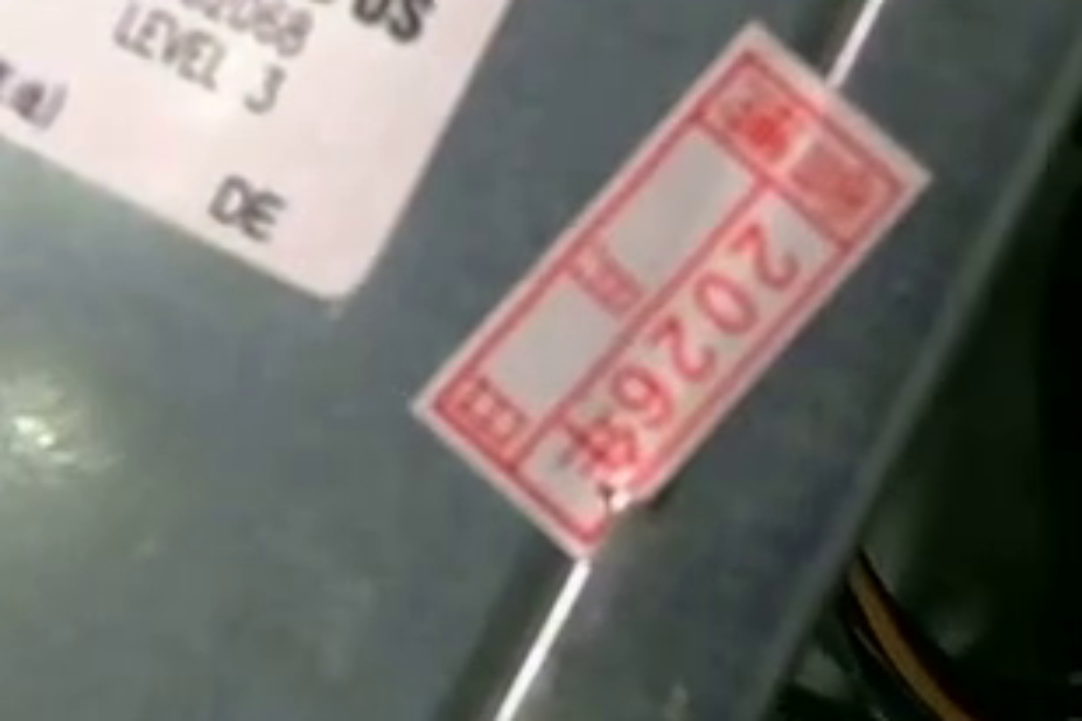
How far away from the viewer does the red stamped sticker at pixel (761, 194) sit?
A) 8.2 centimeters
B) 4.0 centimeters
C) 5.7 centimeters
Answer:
B
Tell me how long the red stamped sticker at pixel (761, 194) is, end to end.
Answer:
1.5 centimeters
